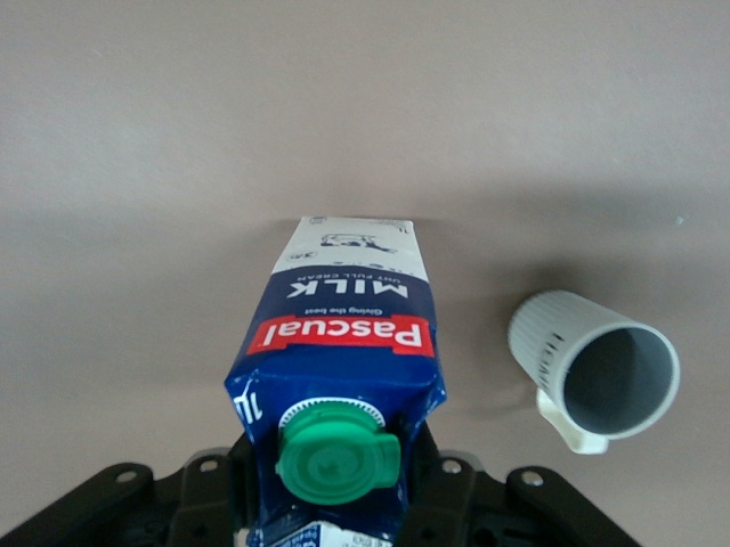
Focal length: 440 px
Operator: Taking depth into account, what's the distance between the milk @ 343,343 and the surface at 549,300 (inches)? Digits only.
Robot: 10.5
Operator: Which of these two is further from the camera: the surface at 302,49, the milk @ 343,343?
Robot: surface at 302,49
Operator: how far away is the surface at 302,49 from the surface at 338,374
In inches, please. Digits only.
Robot: 11.0
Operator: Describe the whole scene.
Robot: A blue, white and red milk carton with a green cap sits between the black fingers of a gripper, with its label upside down in the view. To its right is a white ribbed mug with dark lettering on its side. The plain, light greyish-beige surface around them has soft shadows on it.
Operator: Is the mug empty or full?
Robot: The mug looks empty.
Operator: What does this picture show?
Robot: A black gripper is at a blue and white Pascual milk carton with a green cap, and a white mug is off to the right.
